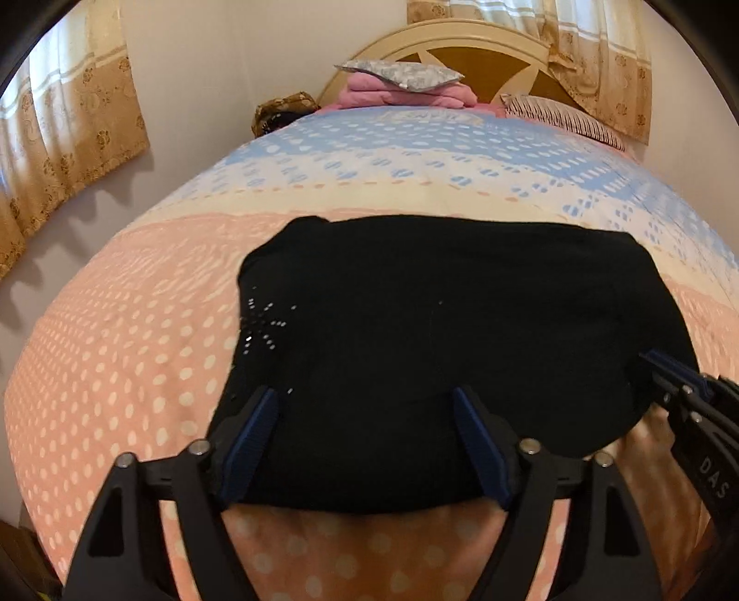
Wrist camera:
the depth at point (518, 491)? Answer: 54 millimeters
How far does point (518, 491) sit from point (465, 210)? Answer: 244 millimeters
Depth reading at point (252, 182)? Answer: 362 millimeters
